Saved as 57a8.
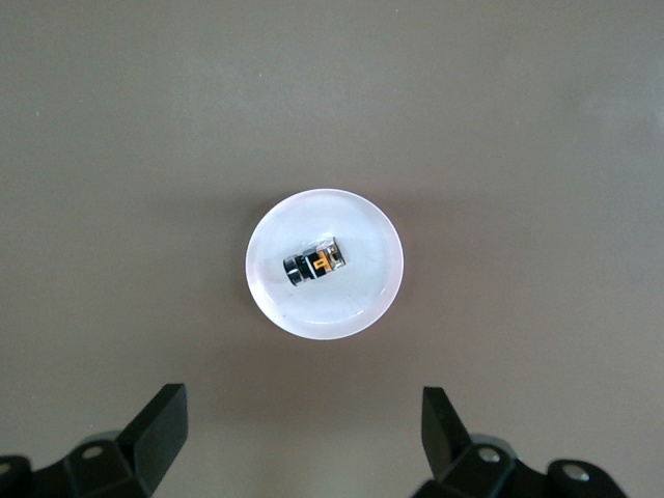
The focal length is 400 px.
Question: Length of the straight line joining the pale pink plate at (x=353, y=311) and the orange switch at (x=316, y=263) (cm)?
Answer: about 9.0 centimetres

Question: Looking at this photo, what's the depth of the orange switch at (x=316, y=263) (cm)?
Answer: about 45.1 centimetres

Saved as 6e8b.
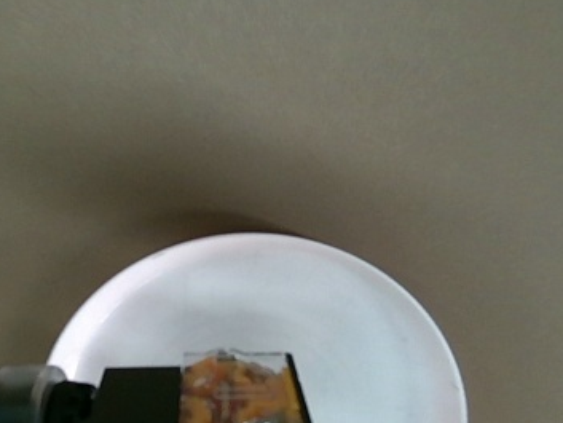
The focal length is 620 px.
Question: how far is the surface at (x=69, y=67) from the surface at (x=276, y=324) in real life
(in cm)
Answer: about 13.8 centimetres

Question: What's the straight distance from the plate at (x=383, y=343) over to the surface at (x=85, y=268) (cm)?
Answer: about 13.3 centimetres

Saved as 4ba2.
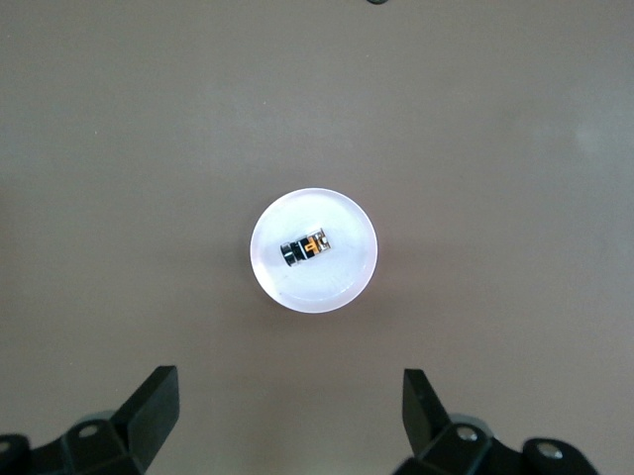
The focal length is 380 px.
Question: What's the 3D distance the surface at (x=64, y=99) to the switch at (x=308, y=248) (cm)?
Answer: about 39.9 centimetres

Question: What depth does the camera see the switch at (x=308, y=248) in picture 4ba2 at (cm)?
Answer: about 54.0 centimetres

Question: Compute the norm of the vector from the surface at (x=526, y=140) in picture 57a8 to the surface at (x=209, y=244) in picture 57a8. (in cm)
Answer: about 38.9 centimetres

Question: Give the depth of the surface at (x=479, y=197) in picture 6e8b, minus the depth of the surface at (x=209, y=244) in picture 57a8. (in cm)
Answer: -20.2 centimetres

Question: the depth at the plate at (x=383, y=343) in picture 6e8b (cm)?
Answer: about 27.1 centimetres

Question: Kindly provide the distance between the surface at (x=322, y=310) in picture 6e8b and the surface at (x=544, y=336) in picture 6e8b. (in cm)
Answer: about 10.0 centimetres

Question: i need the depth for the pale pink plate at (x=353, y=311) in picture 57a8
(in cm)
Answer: about 50.1 centimetres

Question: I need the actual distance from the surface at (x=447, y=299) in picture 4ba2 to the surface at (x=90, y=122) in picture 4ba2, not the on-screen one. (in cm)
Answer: about 58.5 centimetres

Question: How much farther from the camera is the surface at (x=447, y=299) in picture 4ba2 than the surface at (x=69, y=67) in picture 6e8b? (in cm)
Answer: 35.4 centimetres

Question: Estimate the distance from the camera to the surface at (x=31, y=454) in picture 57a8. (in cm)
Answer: about 52.2 centimetres

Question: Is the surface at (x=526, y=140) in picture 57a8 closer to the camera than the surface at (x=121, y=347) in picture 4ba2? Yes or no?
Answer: yes

